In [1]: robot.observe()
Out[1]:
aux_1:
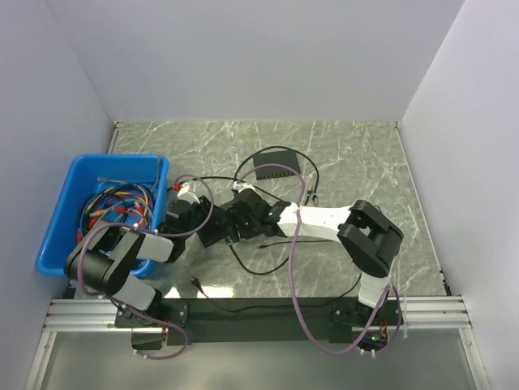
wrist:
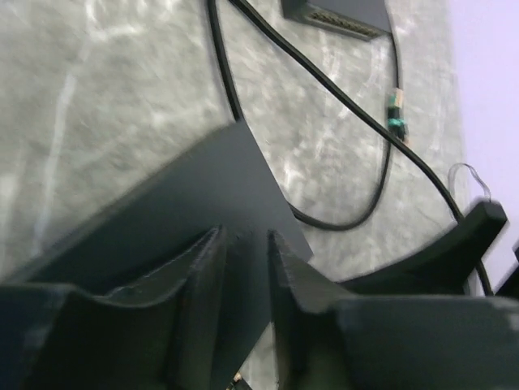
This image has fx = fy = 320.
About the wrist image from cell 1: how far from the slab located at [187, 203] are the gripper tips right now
About 1.2 inches.
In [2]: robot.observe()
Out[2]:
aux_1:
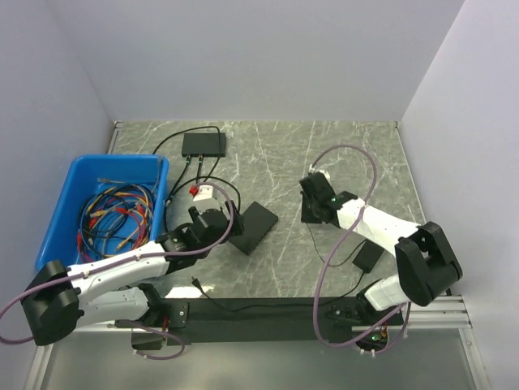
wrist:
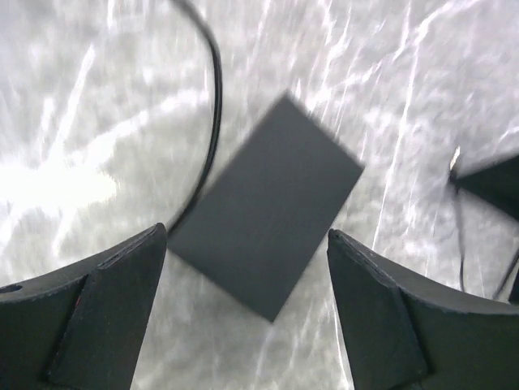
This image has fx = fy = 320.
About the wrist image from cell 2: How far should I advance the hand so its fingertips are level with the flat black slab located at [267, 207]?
About 2.7 inches.
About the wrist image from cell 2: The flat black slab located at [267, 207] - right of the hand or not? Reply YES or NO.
YES.
